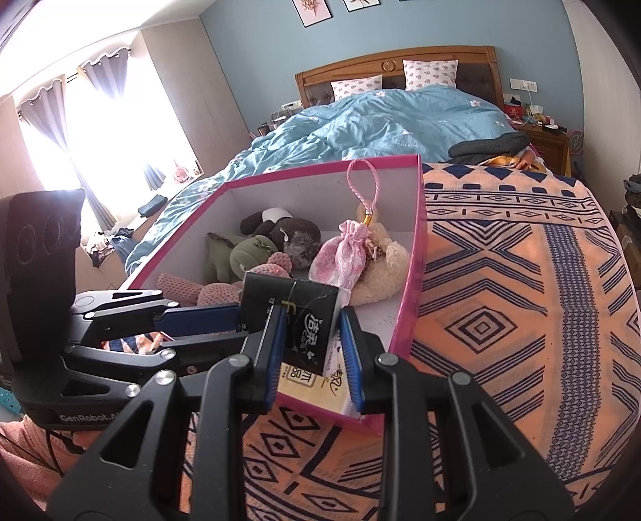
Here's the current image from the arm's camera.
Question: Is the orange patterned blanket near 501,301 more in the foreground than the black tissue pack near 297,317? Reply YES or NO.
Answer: NO

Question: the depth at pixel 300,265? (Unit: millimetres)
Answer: 283 mm

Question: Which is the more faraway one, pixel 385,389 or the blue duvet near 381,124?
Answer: the blue duvet near 381,124

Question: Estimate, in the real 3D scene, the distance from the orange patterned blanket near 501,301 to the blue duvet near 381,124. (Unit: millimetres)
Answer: 1002 mm

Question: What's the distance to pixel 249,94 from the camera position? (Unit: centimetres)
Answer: 248.1 cm

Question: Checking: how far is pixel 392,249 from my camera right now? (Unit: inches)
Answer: 8.1 in

